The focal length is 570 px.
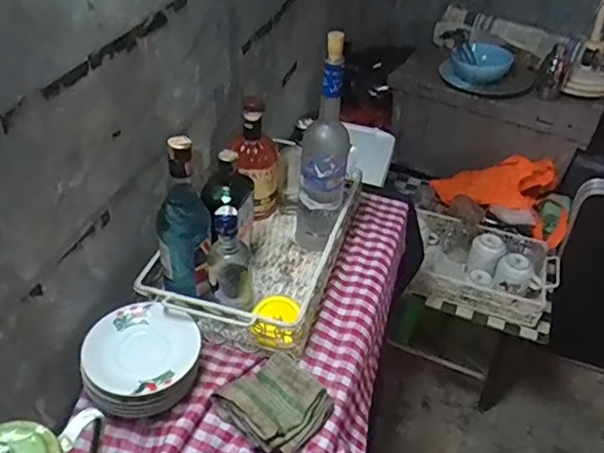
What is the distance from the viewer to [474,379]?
1.65 m

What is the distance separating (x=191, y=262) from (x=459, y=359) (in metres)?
1.12

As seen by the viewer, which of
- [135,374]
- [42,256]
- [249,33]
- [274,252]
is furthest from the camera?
[249,33]

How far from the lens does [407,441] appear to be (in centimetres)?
154.4

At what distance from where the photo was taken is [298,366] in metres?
0.80

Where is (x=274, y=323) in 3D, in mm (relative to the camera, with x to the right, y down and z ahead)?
(-38, 133, 775)

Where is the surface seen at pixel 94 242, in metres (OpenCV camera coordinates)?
(-0.275, 0.021, 0.753)

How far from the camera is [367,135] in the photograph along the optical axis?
1.55m

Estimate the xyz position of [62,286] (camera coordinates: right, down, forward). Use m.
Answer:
(-0.297, 0.075, 0.707)

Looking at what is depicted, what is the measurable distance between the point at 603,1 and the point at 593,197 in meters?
0.49

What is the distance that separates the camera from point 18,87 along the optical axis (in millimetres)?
563

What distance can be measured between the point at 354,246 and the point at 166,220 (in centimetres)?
37.2

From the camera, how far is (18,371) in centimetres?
66.2

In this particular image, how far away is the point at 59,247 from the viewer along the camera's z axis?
674 mm

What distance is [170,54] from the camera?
0.83m

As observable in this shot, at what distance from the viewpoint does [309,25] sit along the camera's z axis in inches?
61.17

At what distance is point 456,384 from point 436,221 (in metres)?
0.55

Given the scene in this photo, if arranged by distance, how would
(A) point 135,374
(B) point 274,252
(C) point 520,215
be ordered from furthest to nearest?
(C) point 520,215
(B) point 274,252
(A) point 135,374

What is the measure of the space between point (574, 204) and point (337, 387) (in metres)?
1.06

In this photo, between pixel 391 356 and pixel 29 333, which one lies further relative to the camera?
pixel 391 356

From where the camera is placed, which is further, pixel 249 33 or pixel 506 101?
pixel 506 101

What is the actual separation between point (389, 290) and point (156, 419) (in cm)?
43.7

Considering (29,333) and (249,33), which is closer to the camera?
(29,333)
